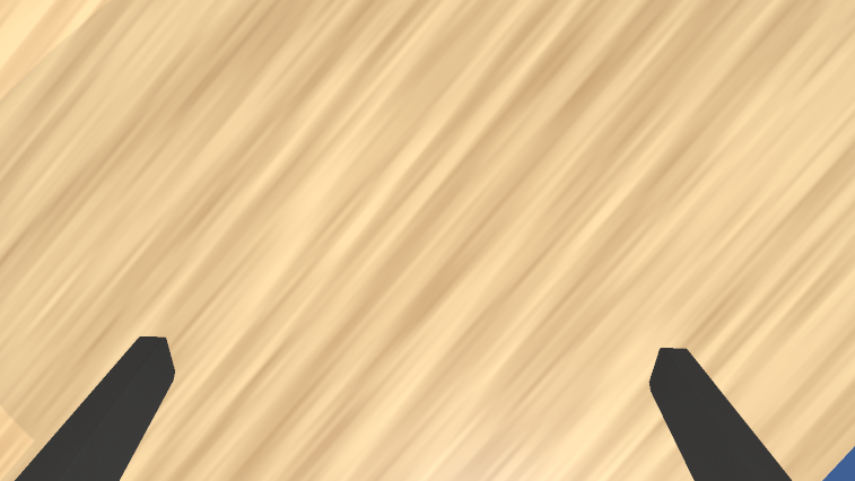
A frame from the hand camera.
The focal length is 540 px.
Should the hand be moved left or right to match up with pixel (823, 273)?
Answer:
Right, that's it.
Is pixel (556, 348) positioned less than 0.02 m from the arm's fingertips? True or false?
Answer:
false
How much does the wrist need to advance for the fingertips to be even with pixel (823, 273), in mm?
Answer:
25 mm ahead.
